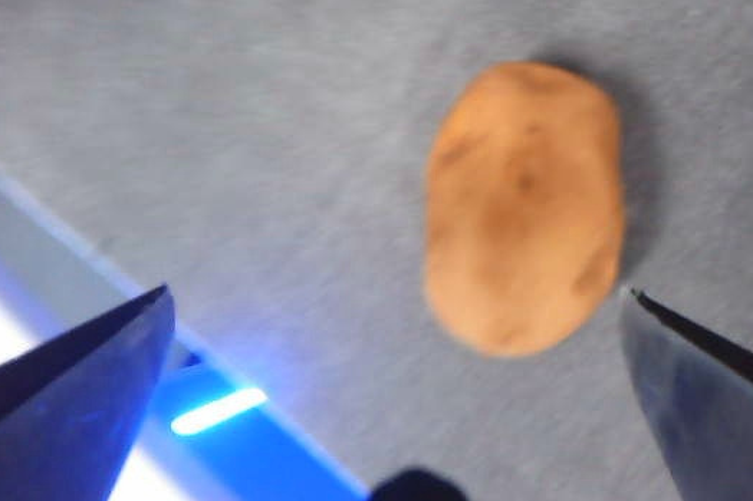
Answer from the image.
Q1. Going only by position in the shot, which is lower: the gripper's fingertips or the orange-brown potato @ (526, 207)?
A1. the gripper's fingertips

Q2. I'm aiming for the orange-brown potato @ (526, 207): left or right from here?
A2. right

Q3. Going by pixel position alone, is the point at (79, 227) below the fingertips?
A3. no

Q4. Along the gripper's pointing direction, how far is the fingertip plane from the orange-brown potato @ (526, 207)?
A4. 5.6 centimetres

